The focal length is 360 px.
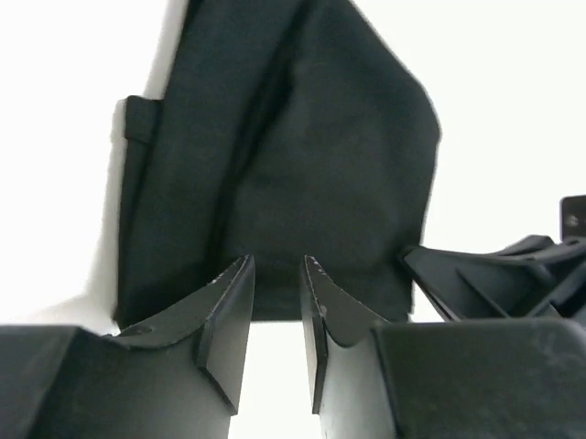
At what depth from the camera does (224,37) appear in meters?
0.15

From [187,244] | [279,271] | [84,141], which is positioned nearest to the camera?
[84,141]

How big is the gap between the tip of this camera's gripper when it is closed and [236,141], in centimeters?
5.7

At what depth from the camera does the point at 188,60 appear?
140mm

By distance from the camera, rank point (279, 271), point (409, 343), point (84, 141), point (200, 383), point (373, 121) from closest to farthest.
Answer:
point (409, 343) → point (200, 383) → point (84, 141) → point (279, 271) → point (373, 121)

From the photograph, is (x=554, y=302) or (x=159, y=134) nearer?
(x=159, y=134)

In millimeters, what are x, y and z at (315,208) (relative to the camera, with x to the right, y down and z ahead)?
(15, -8, 190)

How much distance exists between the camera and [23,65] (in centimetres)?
10.8

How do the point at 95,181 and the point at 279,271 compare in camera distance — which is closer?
the point at 95,181

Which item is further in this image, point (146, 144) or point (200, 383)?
point (146, 144)

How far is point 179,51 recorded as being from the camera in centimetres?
13.9

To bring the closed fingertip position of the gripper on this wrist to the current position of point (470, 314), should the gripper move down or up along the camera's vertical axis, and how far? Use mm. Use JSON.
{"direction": "down", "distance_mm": 42}

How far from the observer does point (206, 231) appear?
15.4cm

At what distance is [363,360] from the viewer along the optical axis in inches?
1.69

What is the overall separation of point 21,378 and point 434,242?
306 mm

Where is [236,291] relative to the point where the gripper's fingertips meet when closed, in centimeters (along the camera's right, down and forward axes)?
(-1.1, 0.4, -3.8)

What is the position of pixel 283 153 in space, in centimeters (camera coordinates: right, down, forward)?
(-0.1, -3.4, 17.0)

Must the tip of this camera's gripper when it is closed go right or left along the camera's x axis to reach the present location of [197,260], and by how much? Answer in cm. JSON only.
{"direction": "left", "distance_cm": 3.3}

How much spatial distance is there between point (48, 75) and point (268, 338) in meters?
0.16

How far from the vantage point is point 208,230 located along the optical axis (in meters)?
0.15

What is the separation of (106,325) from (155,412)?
0.304 ft

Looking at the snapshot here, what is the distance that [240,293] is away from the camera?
0.12m

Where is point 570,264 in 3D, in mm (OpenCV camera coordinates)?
(186, 26, 231)

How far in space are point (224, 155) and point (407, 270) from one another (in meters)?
0.15

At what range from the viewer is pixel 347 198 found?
0.20 meters

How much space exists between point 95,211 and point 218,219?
49 millimetres

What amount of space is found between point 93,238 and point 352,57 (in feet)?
0.50
